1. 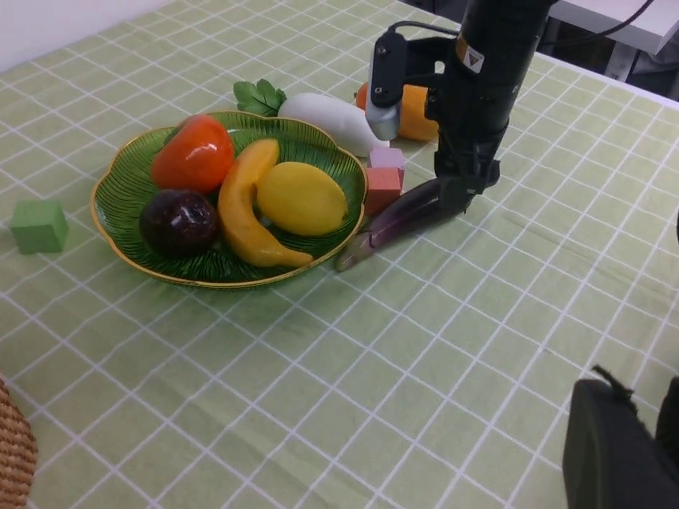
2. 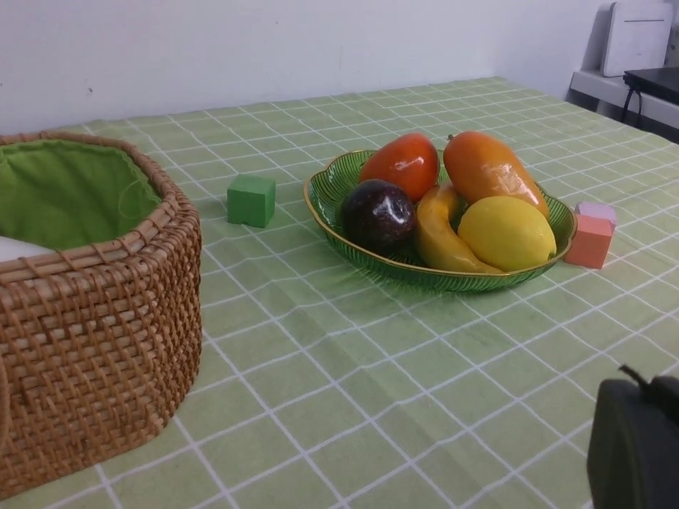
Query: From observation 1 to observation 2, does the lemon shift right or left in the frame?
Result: right
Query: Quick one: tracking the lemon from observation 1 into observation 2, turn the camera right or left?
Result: right
